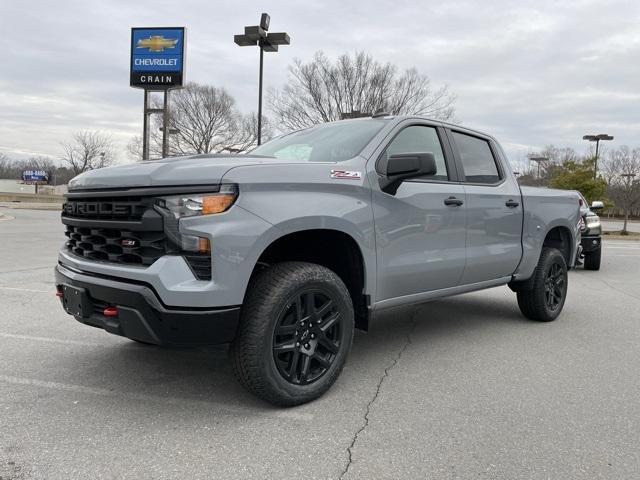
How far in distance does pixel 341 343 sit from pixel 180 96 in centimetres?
4814

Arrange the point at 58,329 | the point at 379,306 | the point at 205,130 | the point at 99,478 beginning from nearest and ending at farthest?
the point at 99,478 < the point at 379,306 < the point at 58,329 < the point at 205,130

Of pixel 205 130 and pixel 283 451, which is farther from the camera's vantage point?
pixel 205 130

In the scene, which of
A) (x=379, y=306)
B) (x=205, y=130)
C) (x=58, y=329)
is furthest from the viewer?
(x=205, y=130)

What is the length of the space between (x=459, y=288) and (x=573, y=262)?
246cm

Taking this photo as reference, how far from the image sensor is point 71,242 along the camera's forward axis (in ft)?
11.7

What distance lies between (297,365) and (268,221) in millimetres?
930

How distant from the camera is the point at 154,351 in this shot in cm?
432

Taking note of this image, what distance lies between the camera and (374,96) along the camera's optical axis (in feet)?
86.9

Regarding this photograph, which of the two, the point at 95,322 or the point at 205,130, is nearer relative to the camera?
the point at 95,322

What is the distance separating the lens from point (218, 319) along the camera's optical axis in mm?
2840

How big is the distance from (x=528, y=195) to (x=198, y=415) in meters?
3.89

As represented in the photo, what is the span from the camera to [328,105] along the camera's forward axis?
27.0 m

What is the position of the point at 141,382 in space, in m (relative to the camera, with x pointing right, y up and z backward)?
(-1.22, -0.98, -3.64)

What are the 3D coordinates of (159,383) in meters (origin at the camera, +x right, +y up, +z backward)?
(-1.10, -0.98, -3.63)

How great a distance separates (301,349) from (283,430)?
1.64ft

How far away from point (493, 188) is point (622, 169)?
39416mm

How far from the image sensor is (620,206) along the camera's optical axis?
29.9m

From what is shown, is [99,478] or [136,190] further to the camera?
[136,190]

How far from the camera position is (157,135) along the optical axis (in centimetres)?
4688

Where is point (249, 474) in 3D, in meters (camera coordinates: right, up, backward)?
(-0.33, -1.10, -2.49)

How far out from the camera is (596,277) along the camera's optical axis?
10.1 meters

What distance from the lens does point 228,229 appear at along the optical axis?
9.32 ft
